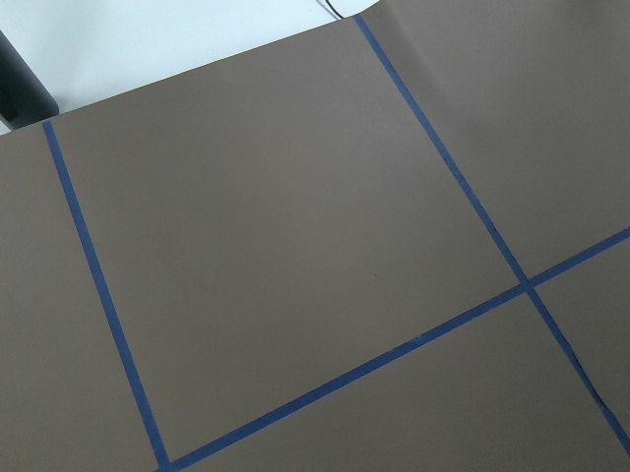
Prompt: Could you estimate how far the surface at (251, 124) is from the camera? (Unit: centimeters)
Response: approx. 53.3 cm

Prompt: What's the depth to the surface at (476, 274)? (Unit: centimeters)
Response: approx. 48.6 cm

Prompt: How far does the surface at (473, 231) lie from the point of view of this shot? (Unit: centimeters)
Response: approx. 50.3 cm

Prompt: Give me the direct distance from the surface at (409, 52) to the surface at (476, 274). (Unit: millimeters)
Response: approx. 296 mm

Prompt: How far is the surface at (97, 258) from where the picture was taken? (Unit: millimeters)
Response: approx. 471 mm

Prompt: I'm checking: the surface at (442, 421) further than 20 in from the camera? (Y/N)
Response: N

